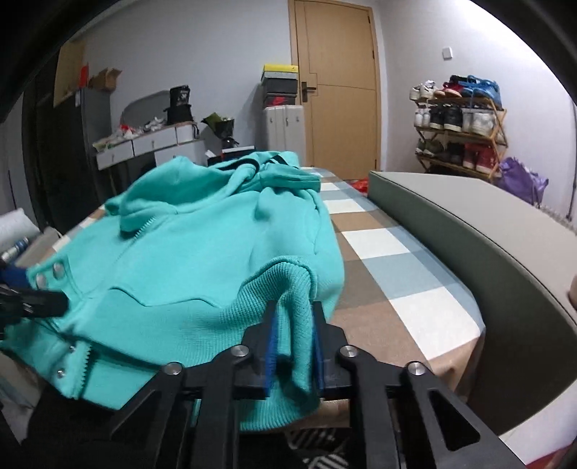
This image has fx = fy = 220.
Q: Which would the camera see as farther away: pixel x=337, y=208 or pixel x=352, y=295? Use a full sentence.
A: From the camera's viewpoint, the farther of pixel x=337, y=208 and pixel x=352, y=295 is pixel x=337, y=208.
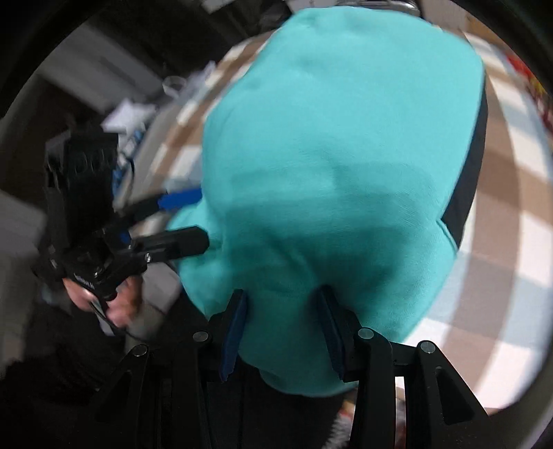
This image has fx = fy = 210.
Q: Which would the camera see as farther away: pixel x=403, y=149 or pixel x=222, y=300? Use a full sentence.
A: From the camera's viewpoint, the farther of pixel x=403, y=149 and pixel x=222, y=300 is pixel x=222, y=300.
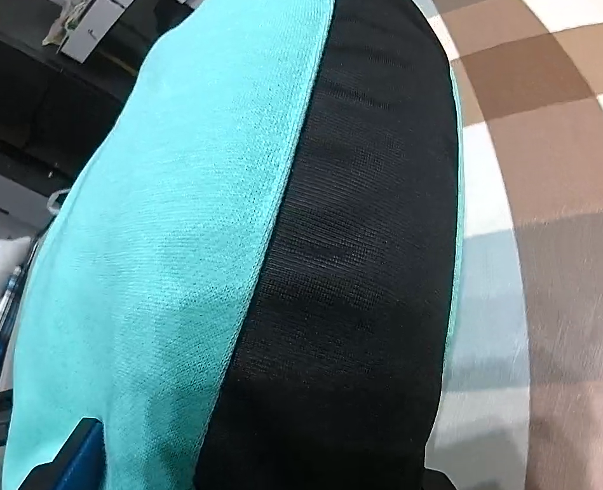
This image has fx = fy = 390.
Q: Which would the camera see as farther away: pixel x=83, y=98 or pixel x=27, y=154? Use a full sentence.
A: From the camera's viewpoint, the farther of pixel x=83, y=98 and pixel x=27, y=154 is pixel x=27, y=154.
